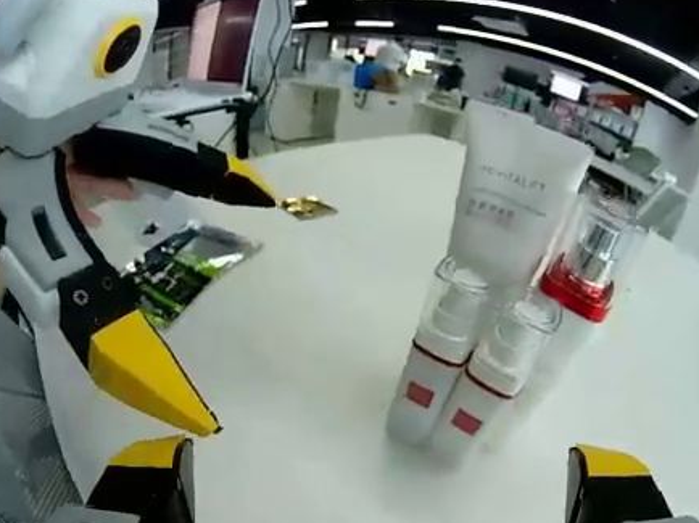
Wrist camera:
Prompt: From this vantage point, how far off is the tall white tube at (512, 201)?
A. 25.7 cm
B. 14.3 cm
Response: B

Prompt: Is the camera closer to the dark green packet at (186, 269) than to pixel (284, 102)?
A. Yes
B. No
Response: A

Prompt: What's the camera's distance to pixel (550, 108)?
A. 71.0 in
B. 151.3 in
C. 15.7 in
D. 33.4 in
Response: B

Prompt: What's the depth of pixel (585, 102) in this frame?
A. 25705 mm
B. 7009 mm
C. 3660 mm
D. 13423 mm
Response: C

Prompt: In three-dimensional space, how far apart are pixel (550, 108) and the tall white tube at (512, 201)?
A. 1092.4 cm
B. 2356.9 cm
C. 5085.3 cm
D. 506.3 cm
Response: D

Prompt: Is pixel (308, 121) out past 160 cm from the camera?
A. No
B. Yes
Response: B

